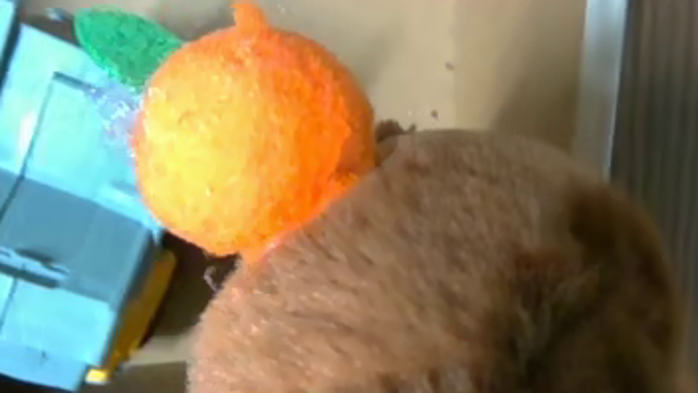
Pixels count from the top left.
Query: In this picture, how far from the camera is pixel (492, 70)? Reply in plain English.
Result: Pixel (492, 70) sits 17.8 cm from the camera.
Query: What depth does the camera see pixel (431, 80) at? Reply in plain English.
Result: The estimated depth of pixel (431, 80) from the camera is 21.7 cm.
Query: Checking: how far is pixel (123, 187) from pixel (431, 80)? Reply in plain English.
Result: The estimated distance from pixel (431, 80) to pixel (123, 187) is 11.0 cm.
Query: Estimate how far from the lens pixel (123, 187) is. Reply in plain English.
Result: The distance from the camera to pixel (123, 187) is 14.9 cm.
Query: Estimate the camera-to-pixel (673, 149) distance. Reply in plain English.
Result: The depth of pixel (673, 149) is 23.7 cm.
